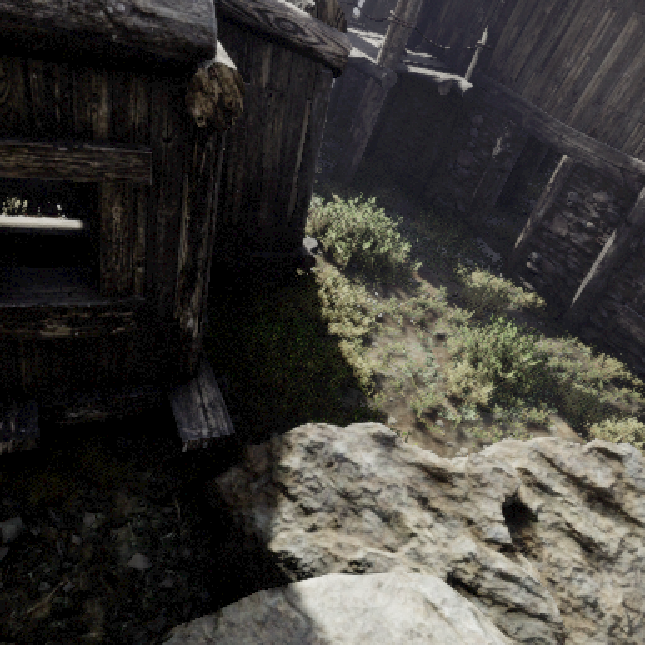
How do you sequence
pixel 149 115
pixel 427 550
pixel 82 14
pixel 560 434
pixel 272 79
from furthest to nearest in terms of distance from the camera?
pixel 560 434 > pixel 272 79 > pixel 427 550 > pixel 149 115 > pixel 82 14

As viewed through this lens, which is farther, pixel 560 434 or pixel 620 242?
pixel 620 242

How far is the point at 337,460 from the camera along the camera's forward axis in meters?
4.05

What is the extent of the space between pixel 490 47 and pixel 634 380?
22.9ft

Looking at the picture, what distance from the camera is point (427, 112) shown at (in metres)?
12.7

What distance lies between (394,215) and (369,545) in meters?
8.60

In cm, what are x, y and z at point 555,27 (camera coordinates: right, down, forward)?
(404, -511, 989)

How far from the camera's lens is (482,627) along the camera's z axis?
3162 millimetres

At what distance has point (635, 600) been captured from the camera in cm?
381

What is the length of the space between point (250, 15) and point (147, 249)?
308 cm

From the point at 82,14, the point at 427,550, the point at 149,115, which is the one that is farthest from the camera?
the point at 427,550

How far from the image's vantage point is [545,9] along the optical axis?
9.97 meters

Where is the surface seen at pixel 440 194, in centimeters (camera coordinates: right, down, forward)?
(258, -279, 1214)

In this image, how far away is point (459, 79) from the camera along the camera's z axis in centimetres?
1139

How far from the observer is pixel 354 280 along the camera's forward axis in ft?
28.4

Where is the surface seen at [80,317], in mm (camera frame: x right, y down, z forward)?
(-1816, -27, 3921)

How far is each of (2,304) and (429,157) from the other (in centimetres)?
1053

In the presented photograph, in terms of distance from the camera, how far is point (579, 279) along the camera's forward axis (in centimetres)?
929

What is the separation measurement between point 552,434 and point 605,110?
218 inches

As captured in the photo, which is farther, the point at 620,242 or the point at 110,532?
the point at 620,242

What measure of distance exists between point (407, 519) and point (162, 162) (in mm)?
3069

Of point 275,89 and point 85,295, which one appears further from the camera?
point 275,89

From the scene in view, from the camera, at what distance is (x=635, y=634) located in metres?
3.68
